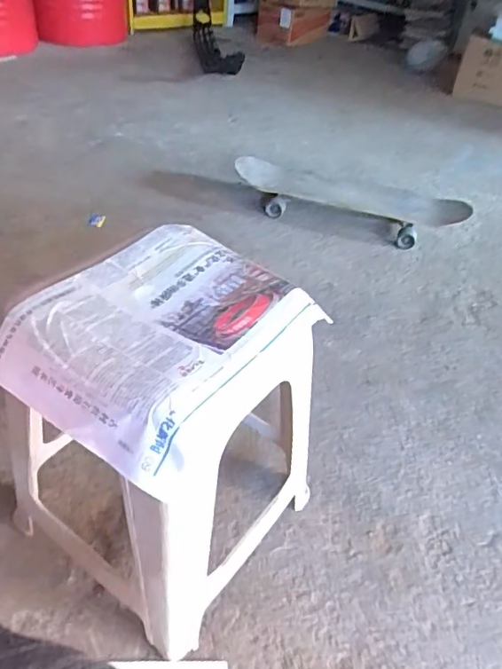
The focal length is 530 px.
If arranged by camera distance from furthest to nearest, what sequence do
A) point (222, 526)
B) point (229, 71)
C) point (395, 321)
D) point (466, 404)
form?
point (229, 71) > point (395, 321) > point (466, 404) > point (222, 526)

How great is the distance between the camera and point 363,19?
2.34 meters

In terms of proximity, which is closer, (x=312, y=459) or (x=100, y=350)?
(x=100, y=350)

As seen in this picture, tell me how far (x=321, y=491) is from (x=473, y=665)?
1.080 feet

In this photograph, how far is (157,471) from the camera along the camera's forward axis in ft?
1.59

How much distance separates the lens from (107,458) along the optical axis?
508 mm

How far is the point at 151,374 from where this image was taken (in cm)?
51.8

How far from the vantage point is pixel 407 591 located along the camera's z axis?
81.2 centimetres

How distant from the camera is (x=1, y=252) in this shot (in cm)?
153.2

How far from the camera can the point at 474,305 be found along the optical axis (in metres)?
1.32

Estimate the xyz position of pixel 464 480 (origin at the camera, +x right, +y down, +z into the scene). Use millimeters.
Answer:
(391, 268, 963)

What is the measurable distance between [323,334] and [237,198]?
2.055ft

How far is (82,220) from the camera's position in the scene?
62.66 inches

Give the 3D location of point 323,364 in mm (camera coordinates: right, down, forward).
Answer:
(161, 66, 1172)

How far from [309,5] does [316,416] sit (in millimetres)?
2005

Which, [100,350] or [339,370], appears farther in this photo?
[339,370]

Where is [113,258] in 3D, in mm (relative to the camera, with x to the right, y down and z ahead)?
(-173, -96, 664)

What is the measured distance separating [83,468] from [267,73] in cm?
184.8

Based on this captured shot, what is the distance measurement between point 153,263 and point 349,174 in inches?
44.32

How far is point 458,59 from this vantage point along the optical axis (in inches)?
88.50

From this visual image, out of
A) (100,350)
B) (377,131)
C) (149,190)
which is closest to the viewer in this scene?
(100,350)

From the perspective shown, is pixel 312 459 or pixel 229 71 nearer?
pixel 312 459

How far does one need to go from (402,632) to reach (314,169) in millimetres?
1313
